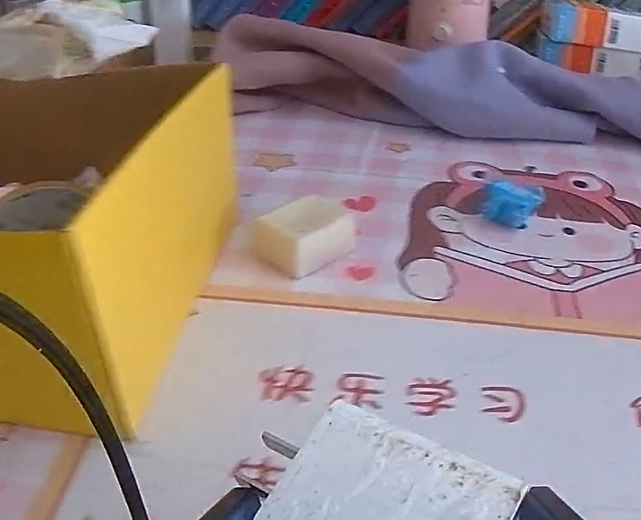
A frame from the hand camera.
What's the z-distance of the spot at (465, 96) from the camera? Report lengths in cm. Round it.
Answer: The spot at (465, 96) sits about 59 cm away.
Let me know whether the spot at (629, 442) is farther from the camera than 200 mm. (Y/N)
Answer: Y
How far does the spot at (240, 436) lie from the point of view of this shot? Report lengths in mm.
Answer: It's roughly 315 mm from the lens.
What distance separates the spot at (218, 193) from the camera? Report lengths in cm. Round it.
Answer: Roughly 43 cm.
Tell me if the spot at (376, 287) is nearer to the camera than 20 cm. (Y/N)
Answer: N
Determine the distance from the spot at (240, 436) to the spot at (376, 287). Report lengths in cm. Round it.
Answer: ~14 cm
